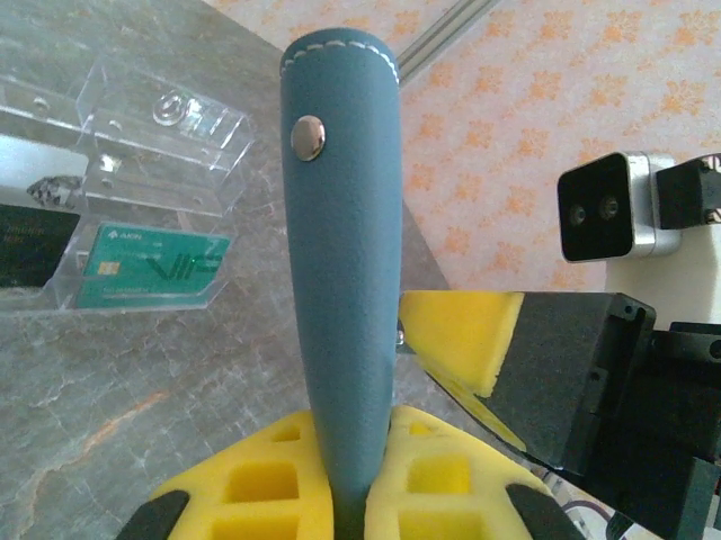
Q1. What's the camera's distance to the card holder near (338, 281)? Use metres. Use a full sentence.
A1. The photo places the card holder near (338, 281) at a depth of 0.063 m.

Q2. Compare the spot at (699, 231) with the spot at (144, 459): which one is closer to the camera? Use a full sentence.
A2. Between the spot at (144, 459) and the spot at (699, 231), the nearer to the camera turns out to be the spot at (699, 231).

Q3. The spot at (267, 389) — depth? Use metres. Use a full sentence.
A3. The spot at (267, 389) is at a depth of 0.326 m.

